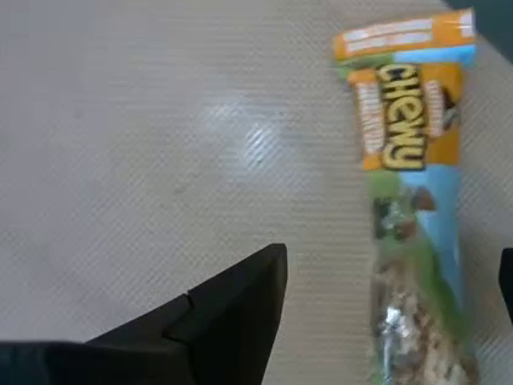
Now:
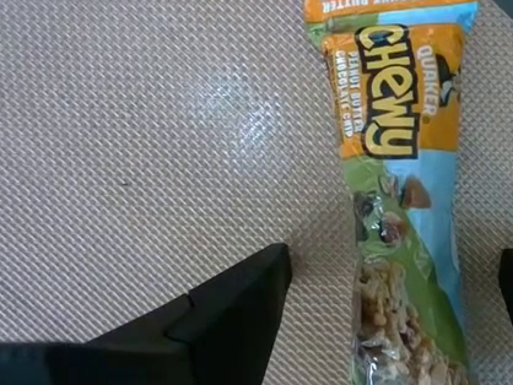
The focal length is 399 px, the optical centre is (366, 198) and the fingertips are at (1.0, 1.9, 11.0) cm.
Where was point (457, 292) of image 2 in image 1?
[457, 281]
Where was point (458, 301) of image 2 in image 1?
[458, 288]
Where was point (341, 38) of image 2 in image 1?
[364, 73]
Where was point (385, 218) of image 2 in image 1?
[399, 220]
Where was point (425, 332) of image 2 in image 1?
[431, 314]
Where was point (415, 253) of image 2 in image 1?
[424, 249]
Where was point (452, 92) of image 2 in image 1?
[454, 118]
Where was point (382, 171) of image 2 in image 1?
[397, 181]
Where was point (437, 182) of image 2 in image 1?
[442, 190]
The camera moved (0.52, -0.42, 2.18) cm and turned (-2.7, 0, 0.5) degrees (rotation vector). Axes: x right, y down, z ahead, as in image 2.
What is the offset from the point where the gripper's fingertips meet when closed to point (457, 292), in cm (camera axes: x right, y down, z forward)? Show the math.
Match in image 1: (457, 281)
Lens distortion: small
Without the rotation = (457, 281) rotated by (2.7, 0, -0.5) degrees = (457, 261)
Shift in y = 261 - 292 = -31 px
Pixels from centre = 261 - 198 = 63 px
Depth = (focal length * move down - pixels from centre * move ahead) / shift = (399 * (-0.42) - 63 * 2.18) / (-31) = (-167.58 - 137.34) / (-31) = -304.92 / (-31) = 9.8 cm
Right of the camera = (x - centre x) * depth / focal length = (457 - 366) * 9.8 / 399 = 2.2 cm
Down from the camera = (y - centre y) * depth / focal length = (292 - 198) * 9.8 / 399 = 2.3 cm
From the fingertips = (right, down, depth) - fingertips = (2.2, 2.3, 9.8) - (1.0, 1.9, 11.0) = (1.2, 0.4, -1.2) cm
Between the fingers? yes
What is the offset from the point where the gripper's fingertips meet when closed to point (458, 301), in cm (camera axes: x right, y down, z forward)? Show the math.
Match in image 1: (458, 288)
Lens distortion: small
Without the rotation = (458, 288) rotated by (2.7, 0, -0.5) degrees = (458, 268)
Shift in y = 268 - 301 = -33 px
Pixels from centre = 268 - 198 = 70 px
Depth = (focal length * move down - pixels from centre * move ahead) / shift = (399 * (-0.42) - 70 * 2.18) / (-33) = (-167.58 - 152.6) / (-33) = -320.18 / (-33) = 9.7 cm
Right of the camera = (x - centre x) * depth / focal length = (458 - 366) * 9.7 / 399 = 2.2 cm
Down from the camera = (y - centre y) * depth / focal length = (301 - 198) * 9.7 / 399 = 2.5 cm
From the fingertips = (right, down, depth) - fingertips = (2.2, 2.5, 9.7) - (1.0, 1.9, 11.0) = (1.2, 0.6, -1.3) cm
Between the fingers? yes
